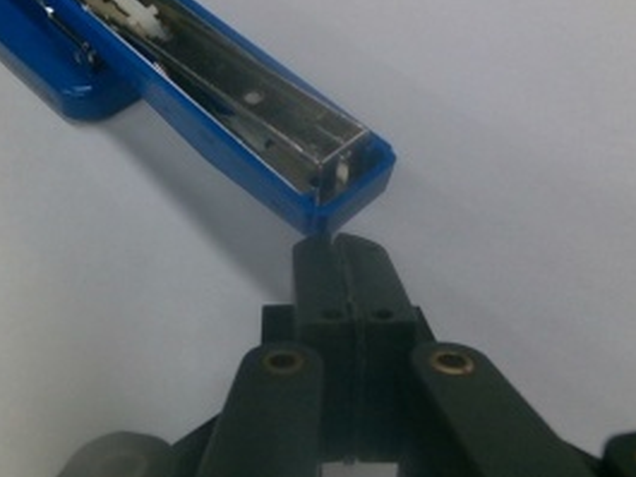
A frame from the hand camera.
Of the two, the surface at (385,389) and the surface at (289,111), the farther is the surface at (289,111).
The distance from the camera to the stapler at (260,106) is 11.0 cm.
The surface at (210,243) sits 13.4 cm from the camera.
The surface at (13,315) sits 12.0 cm from the camera.
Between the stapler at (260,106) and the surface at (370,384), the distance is 6.3 cm.
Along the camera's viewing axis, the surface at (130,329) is 12.0 cm out.
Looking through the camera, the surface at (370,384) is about 7.6 cm away.
